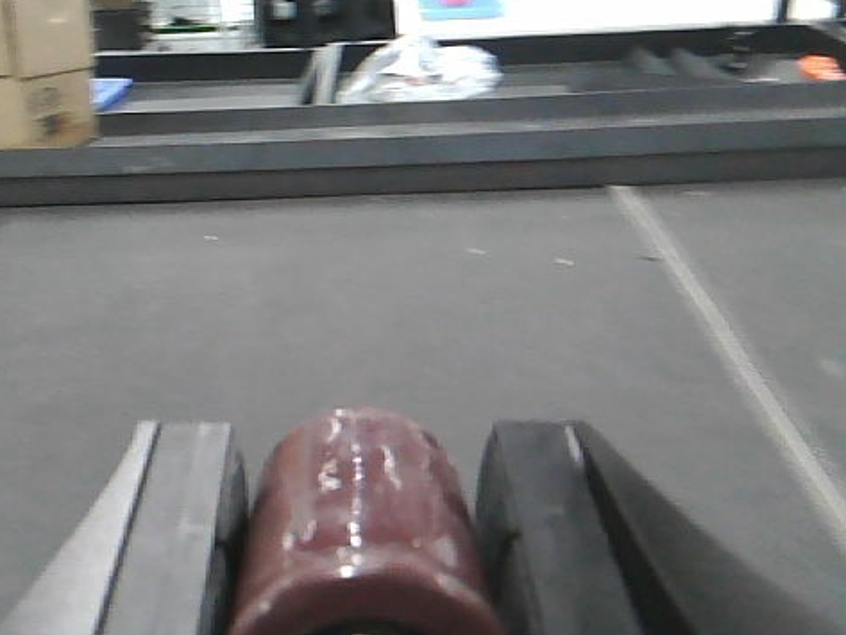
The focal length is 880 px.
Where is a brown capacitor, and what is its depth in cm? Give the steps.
Pixel: (358, 539)
Edge pixels: (244, 561), (474, 543)
Size in the image = √((474 - 244)² + (561 - 543)²) = 231 px
Physical size ≈ 2.5 cm
Distance = focal length × physical size / size in the image = 880 × 2.5 / 231 = 9.5 cm
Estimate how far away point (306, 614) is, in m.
0.085
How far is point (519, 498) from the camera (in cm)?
9.7
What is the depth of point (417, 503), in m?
0.098
